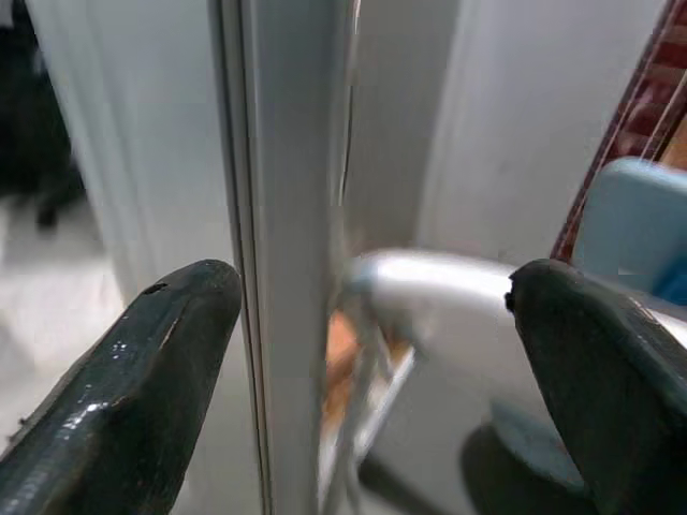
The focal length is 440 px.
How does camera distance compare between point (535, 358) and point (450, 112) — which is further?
point (450, 112)

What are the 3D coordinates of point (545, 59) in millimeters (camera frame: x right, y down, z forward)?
(357, -341, 765)

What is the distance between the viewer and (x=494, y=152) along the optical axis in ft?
2.848

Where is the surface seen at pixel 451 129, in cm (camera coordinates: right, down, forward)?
(22.6, -25.9, 91.0)

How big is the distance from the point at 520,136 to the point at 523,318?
0.823m

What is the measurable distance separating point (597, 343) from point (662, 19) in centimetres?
78.2

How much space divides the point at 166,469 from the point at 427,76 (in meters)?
0.852

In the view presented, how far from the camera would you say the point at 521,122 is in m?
0.818

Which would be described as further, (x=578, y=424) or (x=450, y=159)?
(x=450, y=159)

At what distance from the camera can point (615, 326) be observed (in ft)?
0.225

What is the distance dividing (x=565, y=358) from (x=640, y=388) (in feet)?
0.057

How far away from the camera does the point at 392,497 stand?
1.415ft

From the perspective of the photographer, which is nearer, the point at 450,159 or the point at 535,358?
the point at 535,358

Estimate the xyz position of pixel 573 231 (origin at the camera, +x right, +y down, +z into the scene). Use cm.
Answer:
(42.9, -4.1, 80.8)

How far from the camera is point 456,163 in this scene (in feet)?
3.051

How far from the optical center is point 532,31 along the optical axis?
2.514 feet

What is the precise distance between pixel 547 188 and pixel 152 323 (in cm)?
87.4

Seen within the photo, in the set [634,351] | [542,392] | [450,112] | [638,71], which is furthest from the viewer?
[450,112]

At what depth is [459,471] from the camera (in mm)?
453

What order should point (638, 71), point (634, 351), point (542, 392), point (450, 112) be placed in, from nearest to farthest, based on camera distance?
point (634, 351)
point (542, 392)
point (638, 71)
point (450, 112)

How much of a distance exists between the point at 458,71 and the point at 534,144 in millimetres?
207

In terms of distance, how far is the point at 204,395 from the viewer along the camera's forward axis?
0.262 feet

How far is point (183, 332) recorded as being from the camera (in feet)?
0.227
